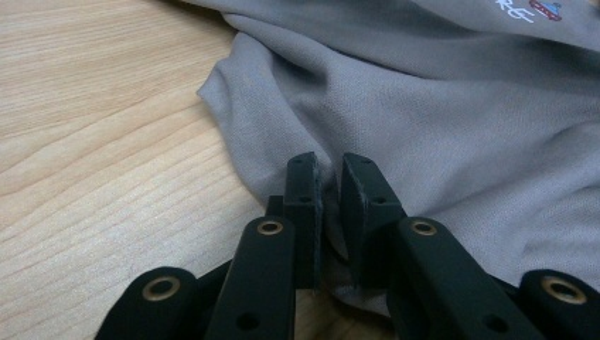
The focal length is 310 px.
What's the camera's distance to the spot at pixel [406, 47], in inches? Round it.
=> The depth is 6 in.
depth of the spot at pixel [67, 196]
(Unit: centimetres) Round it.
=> About 11 cm from the camera.
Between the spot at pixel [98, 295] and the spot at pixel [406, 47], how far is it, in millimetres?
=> Around 158 mm.
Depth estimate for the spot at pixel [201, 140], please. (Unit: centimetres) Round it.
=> It's 13 cm away.
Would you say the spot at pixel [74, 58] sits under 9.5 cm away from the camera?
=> No
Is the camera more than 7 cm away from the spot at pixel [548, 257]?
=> Yes
